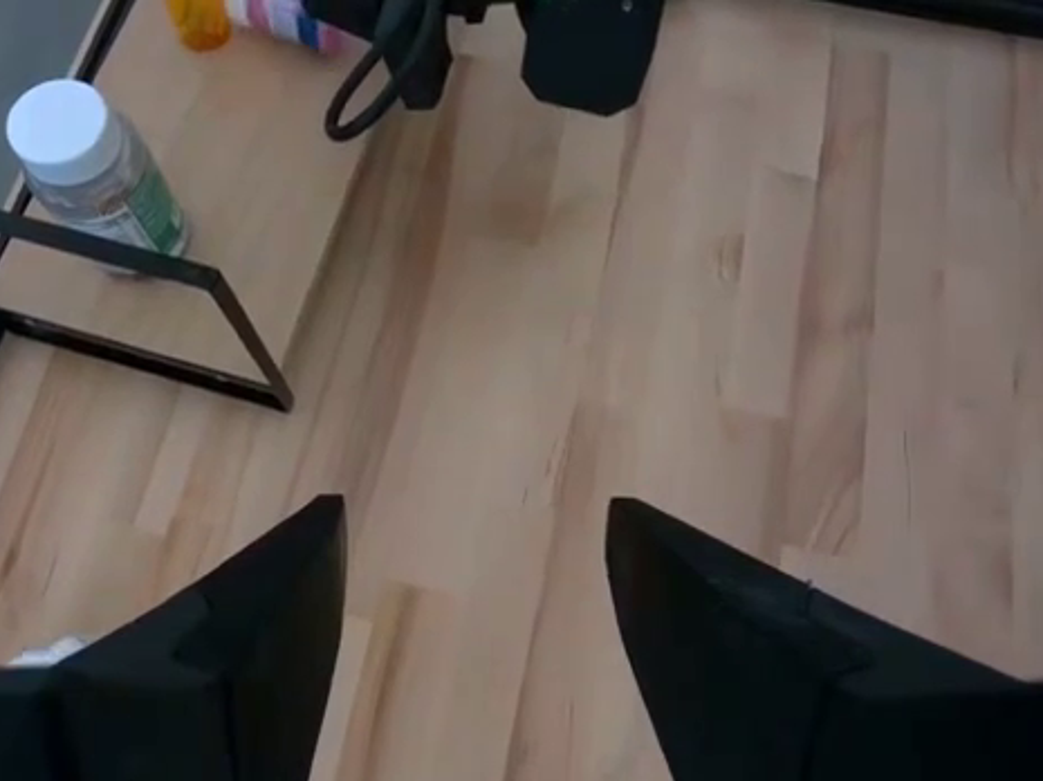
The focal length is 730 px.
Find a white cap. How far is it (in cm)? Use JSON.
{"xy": [66, 133], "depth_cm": 34.9}
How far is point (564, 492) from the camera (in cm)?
45.6
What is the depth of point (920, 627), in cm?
43.1
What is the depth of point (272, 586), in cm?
7.5
